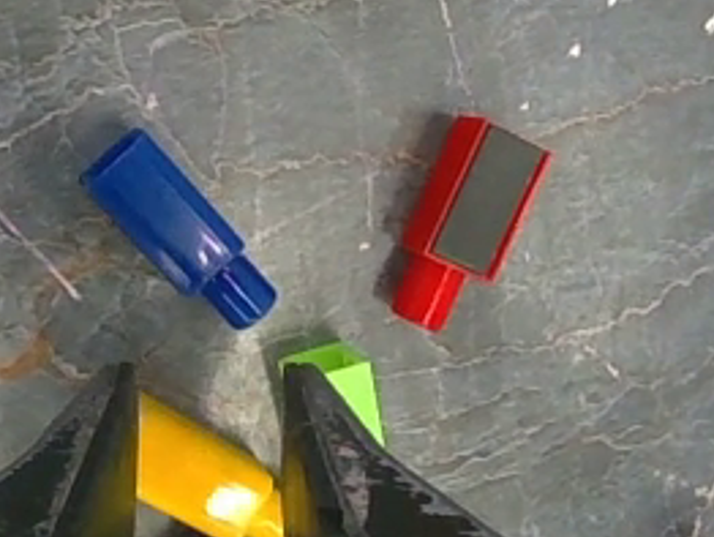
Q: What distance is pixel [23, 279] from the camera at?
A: 15.7 cm.
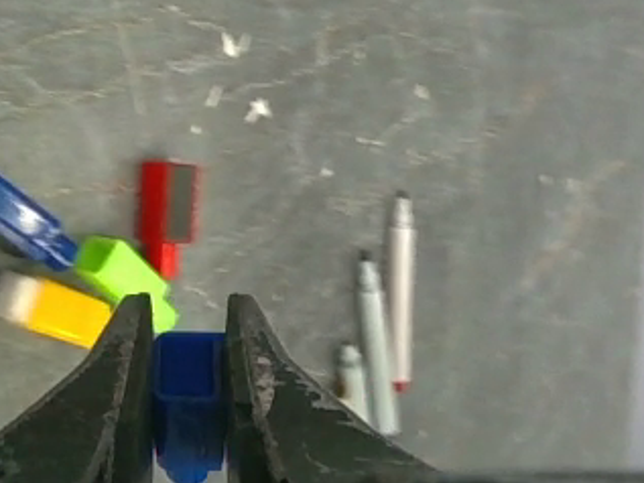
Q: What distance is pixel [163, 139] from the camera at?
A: 22.9 cm.
